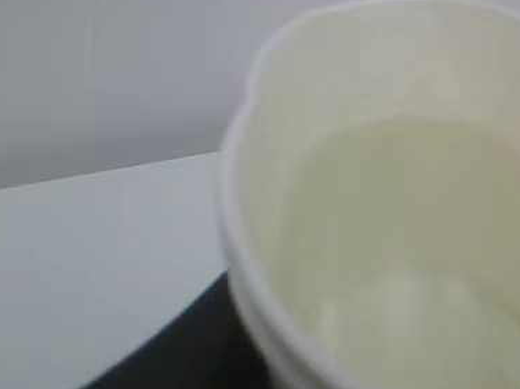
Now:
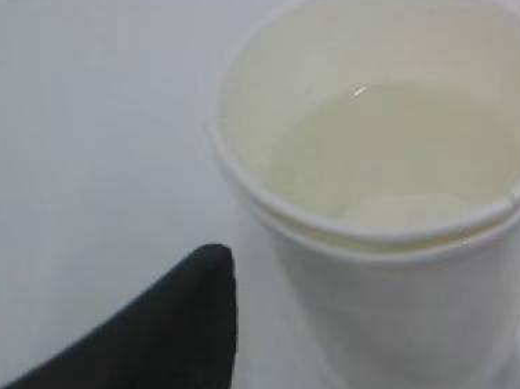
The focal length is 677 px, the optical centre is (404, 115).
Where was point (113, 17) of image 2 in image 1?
[29, 238]
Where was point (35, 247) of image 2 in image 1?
out of view
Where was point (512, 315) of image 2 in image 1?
out of view
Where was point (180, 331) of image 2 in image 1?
on the gripper
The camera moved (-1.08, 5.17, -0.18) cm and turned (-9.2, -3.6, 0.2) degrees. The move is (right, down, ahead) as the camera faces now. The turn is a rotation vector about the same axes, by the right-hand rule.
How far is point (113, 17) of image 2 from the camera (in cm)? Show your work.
Same point in image 1: (29, 238)
Lens distortion: small
Corrected for the turn = (29, 238) rotated by (9.2, 3.6, -0.2) degrees = (88, 127)
Parallax in y = 127 - 17 = 110 px
Pixels from centre = 127 - 115 = 12 px
Depth = (focal length * move down - pixels from centre * move ahead) / parallax = (677 * 5.17 - 12 * (-0.18)) / 110 = (3500.09 - (-2.16)) / 110 = 3502.25 / 110 = 31.8 cm
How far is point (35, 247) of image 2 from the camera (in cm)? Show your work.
Same point in image 1: out of view, so can't triangulate
Depth by eye ~ 22.0 cm
